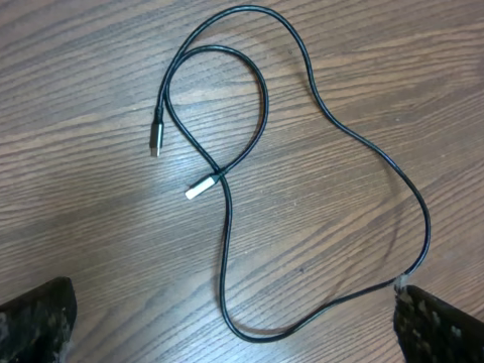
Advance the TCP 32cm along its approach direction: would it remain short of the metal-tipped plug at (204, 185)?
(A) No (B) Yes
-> (A) No
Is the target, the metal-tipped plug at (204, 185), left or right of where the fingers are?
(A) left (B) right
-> (A) left
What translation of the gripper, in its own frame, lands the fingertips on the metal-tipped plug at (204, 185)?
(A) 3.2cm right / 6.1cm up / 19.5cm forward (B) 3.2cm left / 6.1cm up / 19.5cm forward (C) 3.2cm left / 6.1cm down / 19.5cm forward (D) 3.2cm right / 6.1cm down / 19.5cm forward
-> (C) 3.2cm left / 6.1cm down / 19.5cm forward
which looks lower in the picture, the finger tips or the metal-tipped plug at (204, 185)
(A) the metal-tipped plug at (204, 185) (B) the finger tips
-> (B) the finger tips
